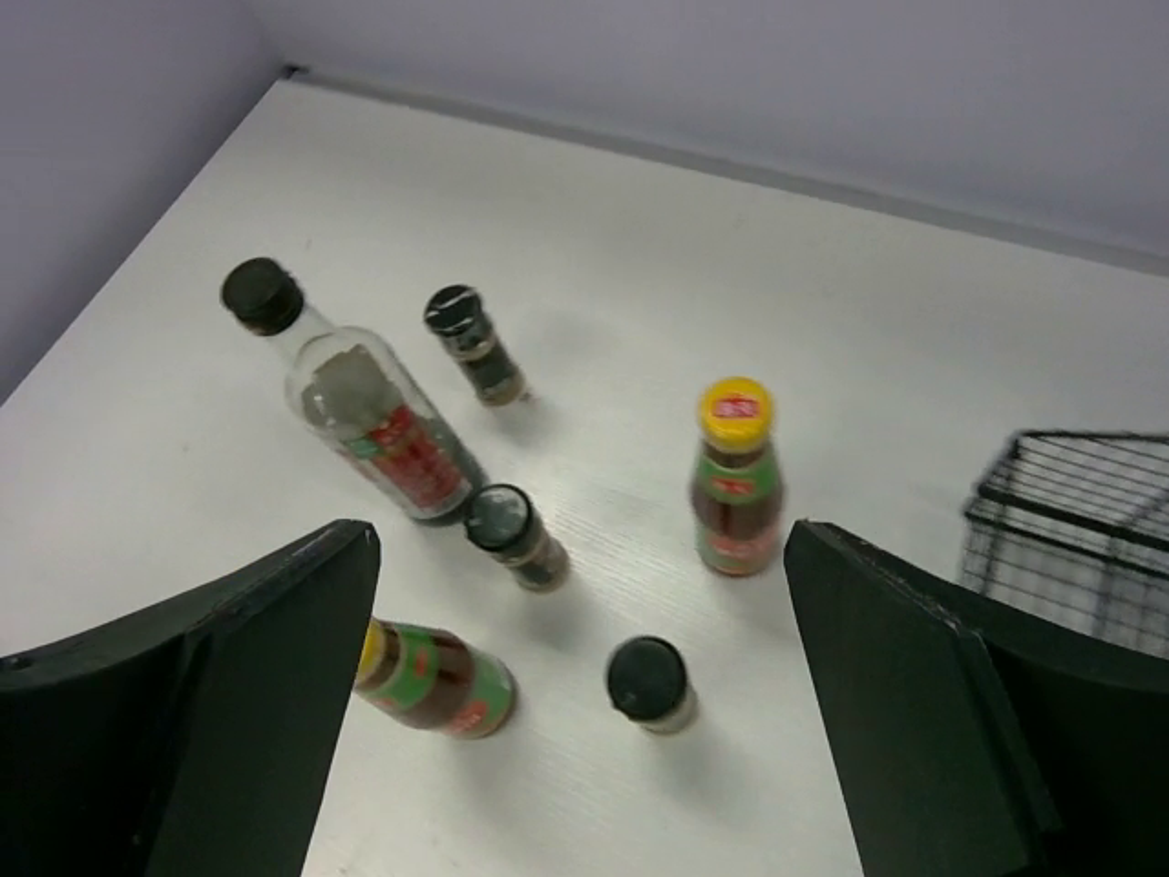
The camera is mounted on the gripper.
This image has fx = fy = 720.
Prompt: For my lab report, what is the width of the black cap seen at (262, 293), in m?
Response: 0.036

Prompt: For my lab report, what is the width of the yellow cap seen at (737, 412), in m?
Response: 0.030

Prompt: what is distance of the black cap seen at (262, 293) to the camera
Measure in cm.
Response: 31.8

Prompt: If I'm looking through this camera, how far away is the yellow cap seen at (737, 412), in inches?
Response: 12.3

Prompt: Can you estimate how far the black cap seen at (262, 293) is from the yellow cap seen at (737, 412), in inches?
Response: 8.5

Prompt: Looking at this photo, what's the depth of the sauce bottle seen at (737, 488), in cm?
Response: 34.6

